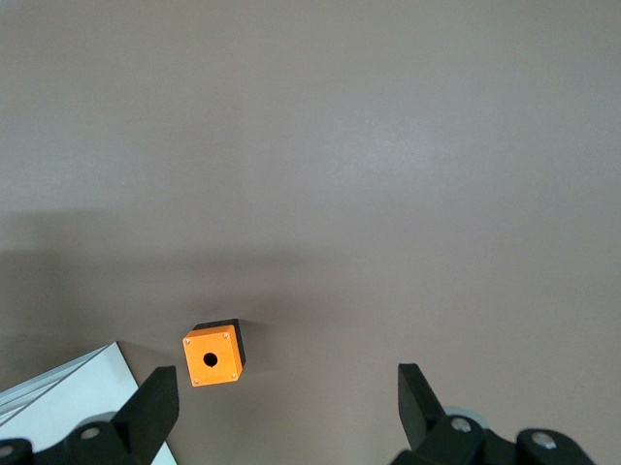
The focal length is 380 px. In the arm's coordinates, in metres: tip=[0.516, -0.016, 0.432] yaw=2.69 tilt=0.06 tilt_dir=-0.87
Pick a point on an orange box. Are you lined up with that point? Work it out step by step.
Orange box: pixel (214, 346)
Where the gripper would land: (318, 246)
Offset right in the image: about -0.154 m
Offset up in the image: about -0.144 m
Image right, in the arm's axes = (cos(yaw), sin(yaw)) = (cos(2.69), sin(2.69)) = (-0.900, 0.436)
Image up, in the arm's axes = (-sin(yaw), cos(yaw)) = (-0.436, -0.900)
Move = offset right * image right + offset up * image up = -0.154 * (-0.900, 0.436) + (-0.144) * (-0.436, -0.900) = (0.201, 0.062) m
New position = tip + move = (0.516, -0.016) + (0.201, 0.062) = (0.717, 0.046) m
Distance to move = sqrt(0.201^2 + 0.062^2) = 0.210 m
Lined up (within 0.02 m)? 0.210 >= 0.02, so no
